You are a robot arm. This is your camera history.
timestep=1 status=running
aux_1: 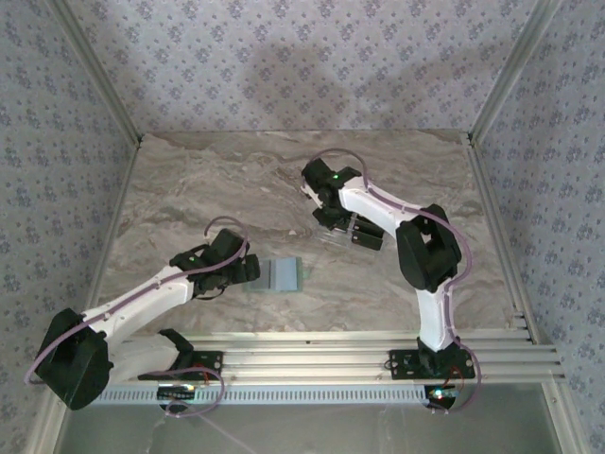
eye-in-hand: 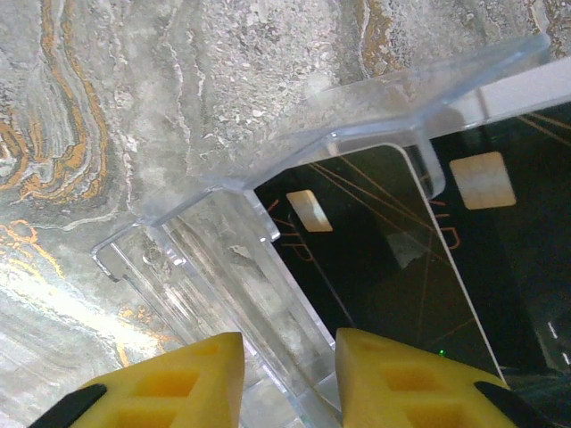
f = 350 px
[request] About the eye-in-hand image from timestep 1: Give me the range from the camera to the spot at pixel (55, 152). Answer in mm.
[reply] Approx. 123 millimetres.
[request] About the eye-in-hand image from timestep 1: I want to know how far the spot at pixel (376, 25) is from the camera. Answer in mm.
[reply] Approx. 140 millimetres.
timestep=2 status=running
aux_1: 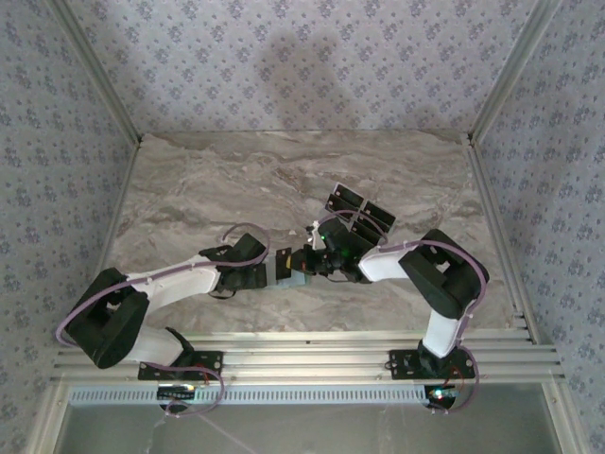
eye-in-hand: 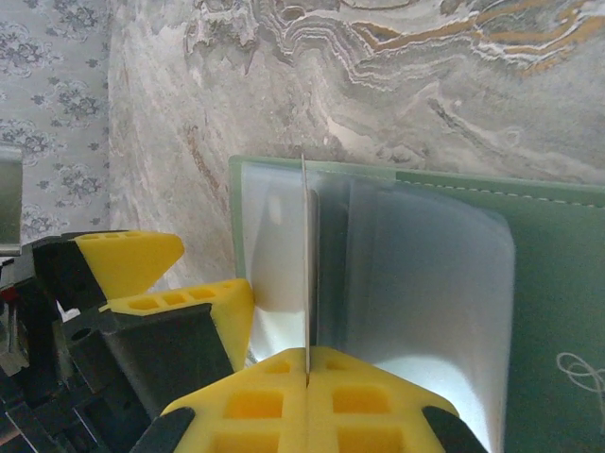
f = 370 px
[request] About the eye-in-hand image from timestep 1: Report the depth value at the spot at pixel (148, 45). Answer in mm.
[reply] Approx. 122 millimetres.
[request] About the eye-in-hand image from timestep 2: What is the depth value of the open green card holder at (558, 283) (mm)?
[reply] Approx. 78 millimetres.
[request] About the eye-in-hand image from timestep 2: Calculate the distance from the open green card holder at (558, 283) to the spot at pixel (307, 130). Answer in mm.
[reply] Approx. 99 millimetres.
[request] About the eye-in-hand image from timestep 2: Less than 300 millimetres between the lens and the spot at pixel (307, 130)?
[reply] Yes.
